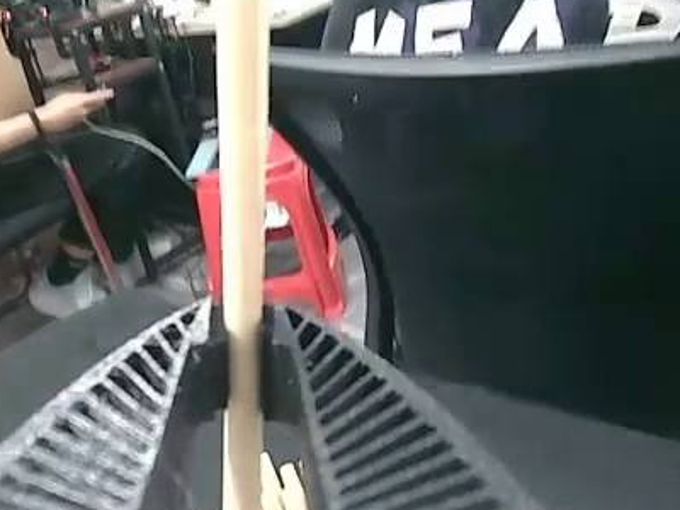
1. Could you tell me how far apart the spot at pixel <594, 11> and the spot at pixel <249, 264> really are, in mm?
Estimated: 424 millimetres.
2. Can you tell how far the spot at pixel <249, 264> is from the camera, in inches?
4.8 inches or so.
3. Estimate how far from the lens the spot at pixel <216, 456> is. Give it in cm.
46.9 centimetres.
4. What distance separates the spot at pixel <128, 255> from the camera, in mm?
1939 millimetres from the camera.
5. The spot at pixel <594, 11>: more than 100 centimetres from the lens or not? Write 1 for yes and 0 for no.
0
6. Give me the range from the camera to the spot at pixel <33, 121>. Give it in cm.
Roughly 166.9 centimetres from the viewpoint.
